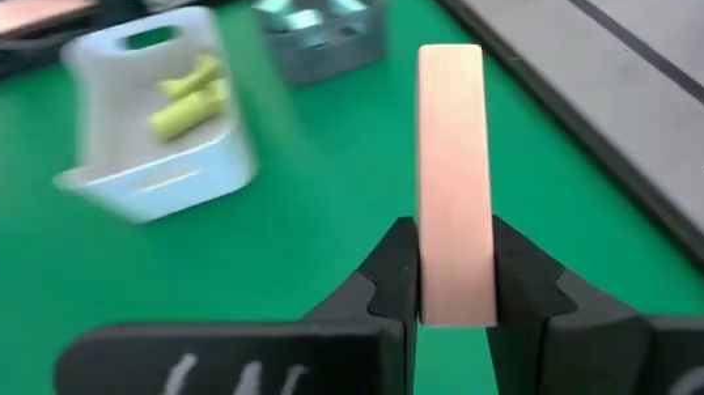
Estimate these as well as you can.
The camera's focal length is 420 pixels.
Swinging the camera to the left, is the white bin at column 145, row 177 lost from view earlier or later than the middle of the current shot?
later
After exchanging the two side halves of this picture, would the left half contain the white bin at column 145, row 177?
no
